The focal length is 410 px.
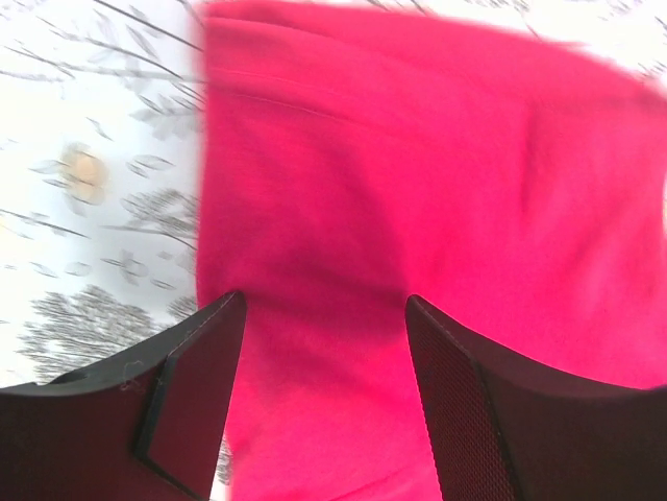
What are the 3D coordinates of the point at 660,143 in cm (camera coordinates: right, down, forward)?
(10.9, -3.6, 13.1)

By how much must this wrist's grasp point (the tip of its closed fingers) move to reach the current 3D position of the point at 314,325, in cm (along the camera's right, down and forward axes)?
(-0.3, 0.8, 0.3)

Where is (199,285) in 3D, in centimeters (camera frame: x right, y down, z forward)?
(-4.6, 1.1, 14.8)

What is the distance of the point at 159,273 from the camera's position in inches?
5.73

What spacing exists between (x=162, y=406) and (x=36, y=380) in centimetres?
12.3

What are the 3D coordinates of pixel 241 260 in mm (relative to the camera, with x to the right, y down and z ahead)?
(-29, 2, 142)

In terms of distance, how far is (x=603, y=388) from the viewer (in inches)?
2.55

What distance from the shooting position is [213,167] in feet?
0.426

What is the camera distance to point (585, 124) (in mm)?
129

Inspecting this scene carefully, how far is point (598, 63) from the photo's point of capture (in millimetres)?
122

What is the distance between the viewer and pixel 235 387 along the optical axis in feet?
0.525

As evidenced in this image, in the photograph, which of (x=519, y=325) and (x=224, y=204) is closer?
(x=224, y=204)

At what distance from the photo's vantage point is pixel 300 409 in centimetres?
16.5

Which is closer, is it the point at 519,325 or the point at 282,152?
the point at 282,152

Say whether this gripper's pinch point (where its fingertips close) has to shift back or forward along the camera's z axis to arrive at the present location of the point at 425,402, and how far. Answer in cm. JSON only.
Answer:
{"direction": "back", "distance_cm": 3.1}

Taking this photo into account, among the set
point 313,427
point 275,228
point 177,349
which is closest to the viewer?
point 177,349

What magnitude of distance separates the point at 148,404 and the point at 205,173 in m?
0.078

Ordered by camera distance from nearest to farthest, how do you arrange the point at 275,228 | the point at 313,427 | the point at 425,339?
the point at 425,339
the point at 275,228
the point at 313,427

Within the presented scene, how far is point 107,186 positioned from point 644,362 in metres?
0.215

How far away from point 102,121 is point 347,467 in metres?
0.162

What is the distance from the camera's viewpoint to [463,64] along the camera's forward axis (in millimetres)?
120

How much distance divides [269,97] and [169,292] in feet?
0.256

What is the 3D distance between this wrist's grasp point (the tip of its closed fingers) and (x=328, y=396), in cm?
4.2

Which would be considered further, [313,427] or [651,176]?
[313,427]

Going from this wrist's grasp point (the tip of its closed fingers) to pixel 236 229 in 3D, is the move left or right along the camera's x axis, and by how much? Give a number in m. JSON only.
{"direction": "left", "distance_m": 0.029}

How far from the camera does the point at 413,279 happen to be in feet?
0.487
